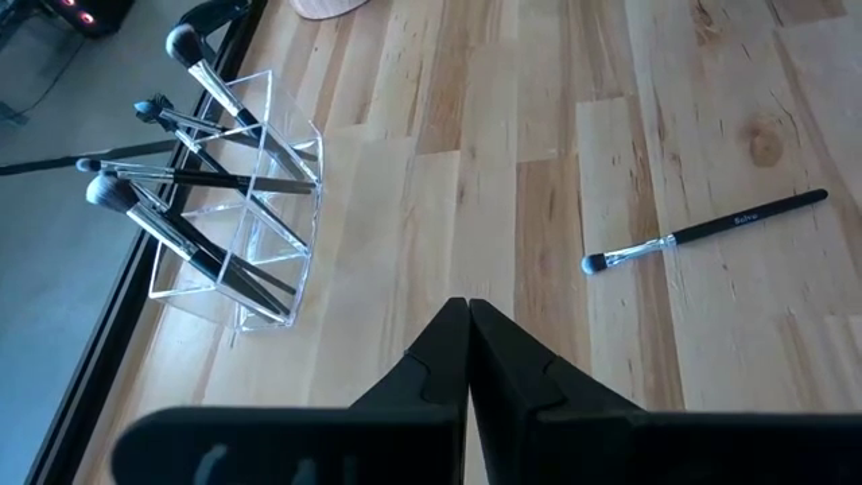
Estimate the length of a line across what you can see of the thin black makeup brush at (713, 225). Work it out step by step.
Physical size ≈ 13.7 cm
Endpoints: (582, 267), (823, 190)
Size in pixels = √((823 - 582)² + (267 - 190)²) = 253 px
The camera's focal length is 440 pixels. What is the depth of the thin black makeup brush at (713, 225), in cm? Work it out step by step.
Depth = focal length · physical size / size in pixels = 440 · 13.7 / 253 = 23.8 cm
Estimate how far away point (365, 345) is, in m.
0.291
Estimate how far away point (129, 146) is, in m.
2.141
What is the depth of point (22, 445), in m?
1.460
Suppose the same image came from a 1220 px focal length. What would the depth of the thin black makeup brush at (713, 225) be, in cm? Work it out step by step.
Depth = focal length · physical size / size in pixels = 1220 · 13.7 / 253 = 66.1 cm
